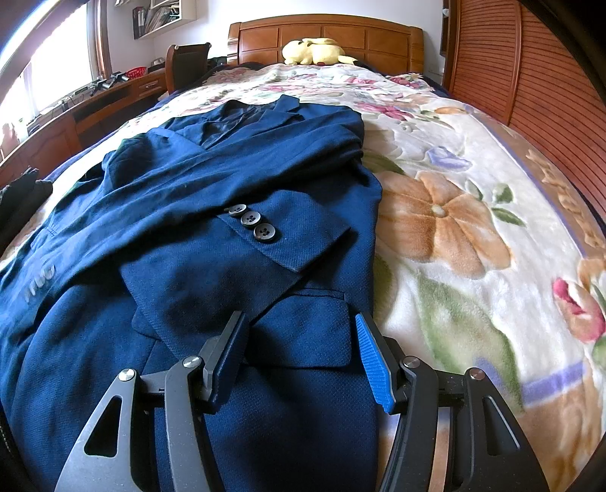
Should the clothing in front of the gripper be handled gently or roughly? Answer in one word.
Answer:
Gently
From the camera, how far is the spot at 172,208? A rough figure will do. Tell me briefly.
Answer:
About 14 centimetres from the camera.
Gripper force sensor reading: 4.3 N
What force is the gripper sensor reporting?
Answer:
The gripper force sensor reports 4.3 N.
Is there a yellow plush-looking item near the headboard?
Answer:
Yes, a yellow plush-looking item is lying near the headboard.
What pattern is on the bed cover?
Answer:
Large flowers and leaves
In the actual world, the flowered blanket at 474,228 is how far from the spot at 346,388? A rough figure will do. Tell me briefly.
Answer:
Somewhere around 18 centimetres.
